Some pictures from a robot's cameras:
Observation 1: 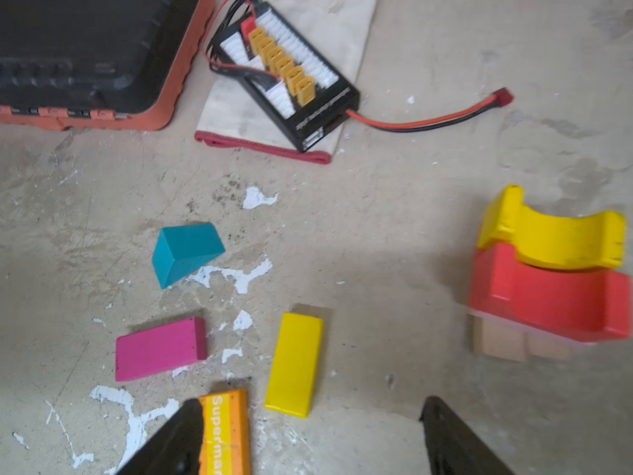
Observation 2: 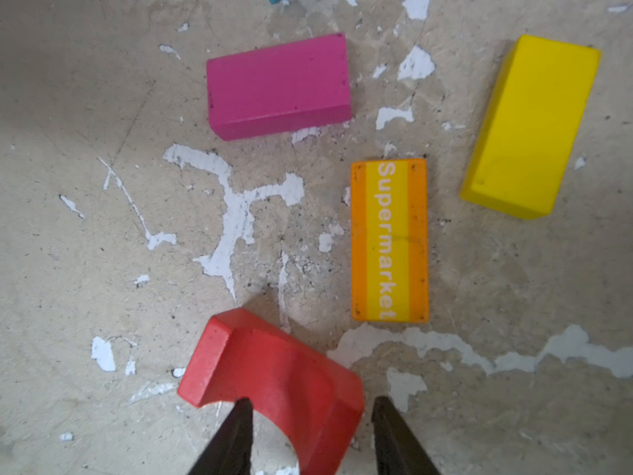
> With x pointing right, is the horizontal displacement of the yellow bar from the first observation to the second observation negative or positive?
positive
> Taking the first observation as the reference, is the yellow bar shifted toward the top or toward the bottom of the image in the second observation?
toward the top
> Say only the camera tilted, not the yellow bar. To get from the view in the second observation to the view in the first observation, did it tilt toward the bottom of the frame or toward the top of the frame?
toward the top of the frame
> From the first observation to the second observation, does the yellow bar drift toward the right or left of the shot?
right
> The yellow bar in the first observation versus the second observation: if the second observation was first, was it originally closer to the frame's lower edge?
no
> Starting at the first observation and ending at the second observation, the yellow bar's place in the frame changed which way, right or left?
right
